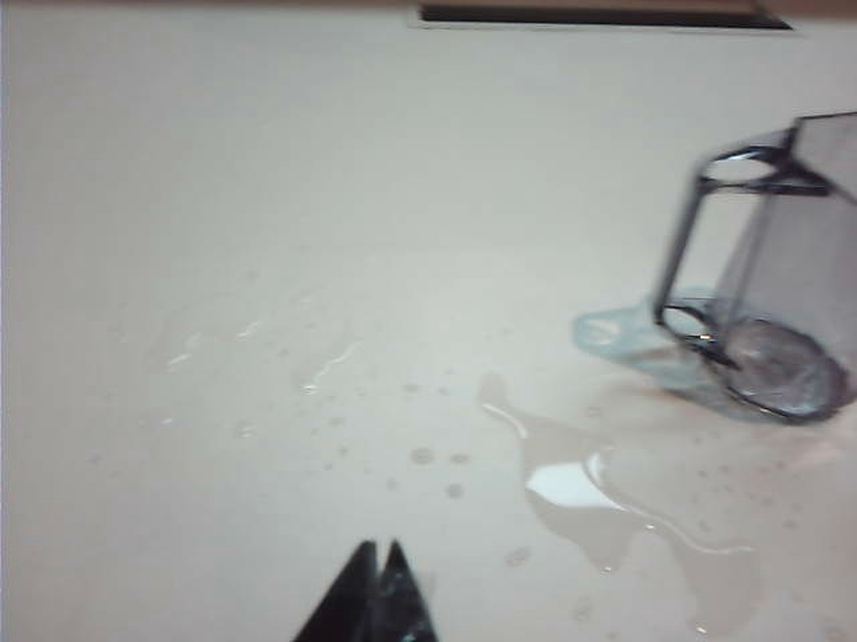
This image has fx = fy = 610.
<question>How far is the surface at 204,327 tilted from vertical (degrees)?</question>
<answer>90</answer>
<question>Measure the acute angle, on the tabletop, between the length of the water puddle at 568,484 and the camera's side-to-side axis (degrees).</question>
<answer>46</answer>
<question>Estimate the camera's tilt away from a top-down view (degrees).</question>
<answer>46</answer>
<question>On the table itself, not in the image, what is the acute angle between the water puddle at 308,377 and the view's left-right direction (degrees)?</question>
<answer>60</answer>
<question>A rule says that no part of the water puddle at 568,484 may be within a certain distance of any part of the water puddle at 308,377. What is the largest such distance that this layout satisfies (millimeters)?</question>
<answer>59</answer>
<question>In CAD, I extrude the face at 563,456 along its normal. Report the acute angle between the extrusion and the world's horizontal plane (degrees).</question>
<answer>90</answer>
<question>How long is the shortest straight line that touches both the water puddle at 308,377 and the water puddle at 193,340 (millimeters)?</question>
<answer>31</answer>
